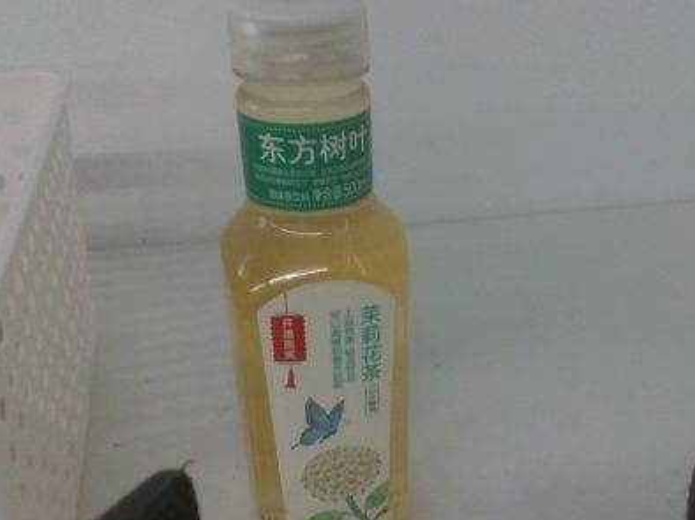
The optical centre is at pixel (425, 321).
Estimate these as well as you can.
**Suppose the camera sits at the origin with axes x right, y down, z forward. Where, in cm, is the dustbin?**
(-11.9, 1.0, 22.7)

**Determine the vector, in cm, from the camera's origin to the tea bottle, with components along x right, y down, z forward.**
(-3.2, -0.4, 24.5)

